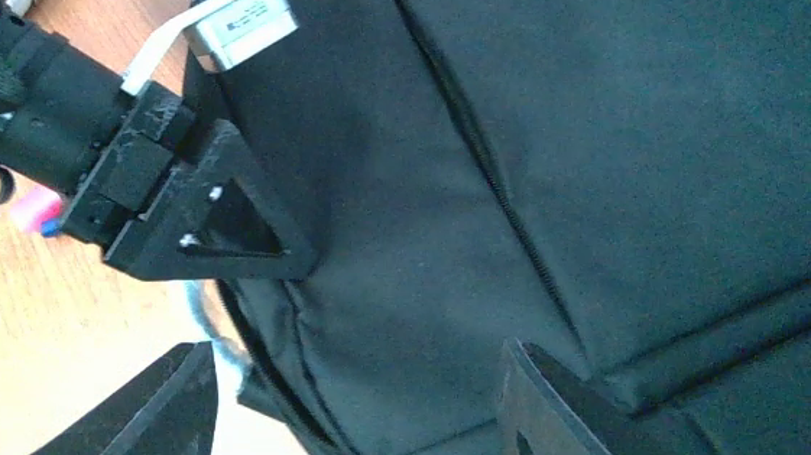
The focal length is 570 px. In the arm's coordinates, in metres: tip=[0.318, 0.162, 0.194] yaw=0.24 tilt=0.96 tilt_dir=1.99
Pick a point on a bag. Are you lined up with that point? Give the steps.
Bag: pixel (529, 120)
Going straight down, the gripper lands at: (449, 432)
Error right in the picture ≈ 0.047 m
Error up in the picture ≈ 0.130 m
Picture right, in the arm's axes = (cos(yaw), sin(yaw)) = (cos(0.24), sin(0.24)) = (0.971, 0.238)
Picture up, in the arm's axes = (-sin(yaw), cos(yaw)) = (-0.238, 0.971)
Move = error right × picture right + error up × picture up = 0.047 × (0.971, 0.238) + 0.130 × (-0.238, 0.971) = (0.015, 0.137) m
Goal = tip + move = (0.318, 0.162) + (0.015, 0.137) = (0.333, 0.299) m
Length of the move = √(0.015² + 0.137²) = 0.138 m
Lined up (within 0.02 m)? 0.138 ≥ 0.02, so no
